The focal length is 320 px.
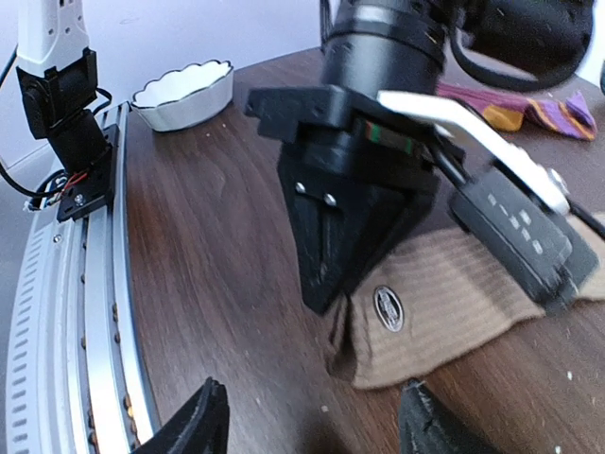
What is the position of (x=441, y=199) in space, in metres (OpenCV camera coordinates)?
(0.098, -0.019, 0.219)

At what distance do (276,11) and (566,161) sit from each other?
0.515 m

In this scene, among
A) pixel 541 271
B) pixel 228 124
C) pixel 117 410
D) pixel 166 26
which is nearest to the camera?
pixel 541 271

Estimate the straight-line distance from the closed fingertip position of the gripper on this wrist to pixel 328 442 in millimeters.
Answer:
56

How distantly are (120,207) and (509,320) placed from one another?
1.049 ft

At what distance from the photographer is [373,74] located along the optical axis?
0.116 metres

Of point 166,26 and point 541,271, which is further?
point 166,26

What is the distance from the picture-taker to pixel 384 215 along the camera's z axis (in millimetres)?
125

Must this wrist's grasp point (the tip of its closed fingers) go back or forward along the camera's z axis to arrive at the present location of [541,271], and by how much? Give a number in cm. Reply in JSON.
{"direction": "back", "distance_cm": 1.9}

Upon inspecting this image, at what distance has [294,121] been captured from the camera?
10.8 cm

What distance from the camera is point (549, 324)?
0.140m

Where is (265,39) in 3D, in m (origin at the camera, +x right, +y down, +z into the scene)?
(-0.077, -0.341, 0.520)

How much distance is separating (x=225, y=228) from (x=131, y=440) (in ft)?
0.512

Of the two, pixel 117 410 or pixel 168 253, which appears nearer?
pixel 117 410

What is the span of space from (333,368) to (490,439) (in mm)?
88

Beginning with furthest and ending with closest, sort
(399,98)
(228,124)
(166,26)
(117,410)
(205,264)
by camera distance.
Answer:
(166,26)
(228,124)
(205,264)
(117,410)
(399,98)

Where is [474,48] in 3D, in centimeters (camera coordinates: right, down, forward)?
(8.4, -8.9, 12.9)

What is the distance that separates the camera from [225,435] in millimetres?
85

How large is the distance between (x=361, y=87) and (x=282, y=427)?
0.155 meters

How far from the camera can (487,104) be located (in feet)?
0.976

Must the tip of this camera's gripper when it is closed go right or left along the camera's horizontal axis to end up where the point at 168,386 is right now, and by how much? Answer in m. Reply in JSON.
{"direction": "left", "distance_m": 0.078}

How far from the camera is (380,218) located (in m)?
0.126

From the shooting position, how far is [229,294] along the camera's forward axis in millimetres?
189

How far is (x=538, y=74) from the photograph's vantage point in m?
0.120

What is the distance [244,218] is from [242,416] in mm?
140

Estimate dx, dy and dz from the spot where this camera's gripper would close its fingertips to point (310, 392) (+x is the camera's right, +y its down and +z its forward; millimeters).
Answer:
(0, 27, 50)

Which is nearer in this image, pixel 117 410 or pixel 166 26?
pixel 117 410
